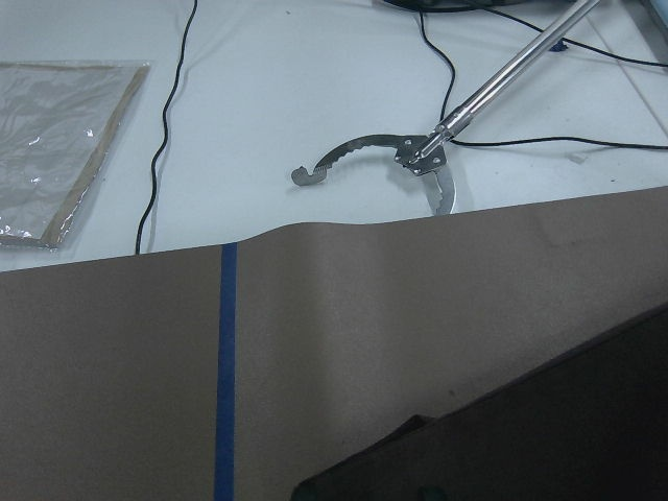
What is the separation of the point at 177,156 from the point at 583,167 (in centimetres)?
41.2

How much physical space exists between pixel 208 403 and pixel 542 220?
230 mm

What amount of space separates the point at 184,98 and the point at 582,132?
44.1 cm

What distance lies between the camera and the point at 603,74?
1.755 ft

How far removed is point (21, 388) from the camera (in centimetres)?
27.8

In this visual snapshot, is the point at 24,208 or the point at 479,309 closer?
the point at 479,309

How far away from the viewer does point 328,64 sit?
1.924 feet

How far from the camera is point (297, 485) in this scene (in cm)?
22.3

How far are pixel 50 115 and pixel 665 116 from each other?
2.210ft

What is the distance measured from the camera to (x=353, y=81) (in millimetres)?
565

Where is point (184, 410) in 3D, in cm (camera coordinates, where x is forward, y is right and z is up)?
(26.3, -8.1, -8.6)

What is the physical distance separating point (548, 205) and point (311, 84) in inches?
13.61

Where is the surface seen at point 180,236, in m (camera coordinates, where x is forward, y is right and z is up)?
(0.460, -0.146, 0.015)

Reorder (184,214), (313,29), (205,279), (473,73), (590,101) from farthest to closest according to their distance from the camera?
(313,29)
(473,73)
(590,101)
(184,214)
(205,279)

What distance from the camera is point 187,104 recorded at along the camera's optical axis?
0.566 metres

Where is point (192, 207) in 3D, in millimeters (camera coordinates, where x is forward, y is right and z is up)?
(479, -140, 45)

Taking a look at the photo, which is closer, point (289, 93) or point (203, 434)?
point (203, 434)

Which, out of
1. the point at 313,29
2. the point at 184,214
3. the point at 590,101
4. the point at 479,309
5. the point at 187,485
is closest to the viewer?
the point at 187,485

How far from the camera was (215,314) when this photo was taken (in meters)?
0.292

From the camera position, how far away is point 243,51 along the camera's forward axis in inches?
24.18

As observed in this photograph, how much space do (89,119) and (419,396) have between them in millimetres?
497

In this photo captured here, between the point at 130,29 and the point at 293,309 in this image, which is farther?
the point at 130,29

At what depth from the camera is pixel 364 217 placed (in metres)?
0.455
